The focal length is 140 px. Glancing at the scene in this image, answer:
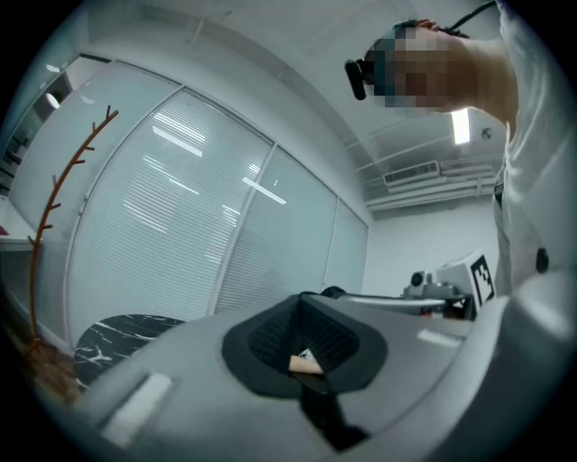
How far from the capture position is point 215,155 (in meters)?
0.988

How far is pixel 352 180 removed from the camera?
2.379m

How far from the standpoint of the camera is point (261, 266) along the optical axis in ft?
3.828

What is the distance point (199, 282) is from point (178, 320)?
331mm

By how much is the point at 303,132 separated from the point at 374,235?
7.852ft

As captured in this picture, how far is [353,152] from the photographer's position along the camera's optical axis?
239.0 centimetres

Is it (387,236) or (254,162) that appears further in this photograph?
(387,236)

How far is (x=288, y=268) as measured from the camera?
133.8 cm

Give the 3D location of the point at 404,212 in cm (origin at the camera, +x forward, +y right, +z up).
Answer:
(237.7, 242.0, 38.5)

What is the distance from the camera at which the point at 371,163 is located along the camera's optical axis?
2117 millimetres

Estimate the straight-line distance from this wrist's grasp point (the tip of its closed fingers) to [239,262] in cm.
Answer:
104.9

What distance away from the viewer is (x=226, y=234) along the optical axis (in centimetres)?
101.5

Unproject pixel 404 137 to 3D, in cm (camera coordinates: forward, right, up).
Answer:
(163.0, 194.0, 158.2)

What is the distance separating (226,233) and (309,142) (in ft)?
5.423

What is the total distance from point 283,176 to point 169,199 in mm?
1079

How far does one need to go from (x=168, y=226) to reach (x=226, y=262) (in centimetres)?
50.1

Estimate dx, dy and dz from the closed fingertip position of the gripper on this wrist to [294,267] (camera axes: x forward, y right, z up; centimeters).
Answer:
(127.7, 3.7, -33.1)

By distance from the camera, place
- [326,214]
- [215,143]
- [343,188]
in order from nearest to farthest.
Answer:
1. [215,143]
2. [326,214]
3. [343,188]

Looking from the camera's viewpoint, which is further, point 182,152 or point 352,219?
point 352,219

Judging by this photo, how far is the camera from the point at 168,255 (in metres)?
0.748

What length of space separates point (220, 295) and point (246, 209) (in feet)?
2.367

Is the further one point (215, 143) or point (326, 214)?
point (326, 214)

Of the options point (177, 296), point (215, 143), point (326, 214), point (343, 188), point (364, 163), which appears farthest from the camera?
point (364, 163)

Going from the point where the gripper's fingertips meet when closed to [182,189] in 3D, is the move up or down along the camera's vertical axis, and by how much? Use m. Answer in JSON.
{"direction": "up", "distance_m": 0.362}

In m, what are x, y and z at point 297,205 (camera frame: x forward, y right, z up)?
(1.486, 0.078, 0.281)

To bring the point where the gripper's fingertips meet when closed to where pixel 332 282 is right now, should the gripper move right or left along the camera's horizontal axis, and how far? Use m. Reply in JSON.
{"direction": "right", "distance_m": 0.571}

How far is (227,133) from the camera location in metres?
1.055
